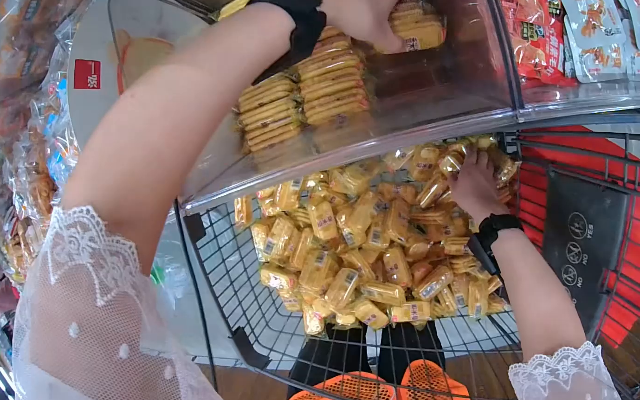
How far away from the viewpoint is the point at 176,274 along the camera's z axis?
90.0cm

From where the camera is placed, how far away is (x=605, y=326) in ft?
0.705

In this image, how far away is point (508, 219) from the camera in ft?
0.978

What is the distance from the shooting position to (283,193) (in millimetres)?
501

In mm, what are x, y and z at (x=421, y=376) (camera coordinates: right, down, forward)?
(164, 302, 396)

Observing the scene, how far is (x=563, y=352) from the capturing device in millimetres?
149

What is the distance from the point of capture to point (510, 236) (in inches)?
11.31

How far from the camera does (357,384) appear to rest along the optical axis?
0.410 metres

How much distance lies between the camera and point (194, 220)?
1.324ft

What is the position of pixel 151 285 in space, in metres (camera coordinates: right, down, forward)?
(-0.607, 0.277, 0.844)

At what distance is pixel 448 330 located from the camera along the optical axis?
88.7 centimetres
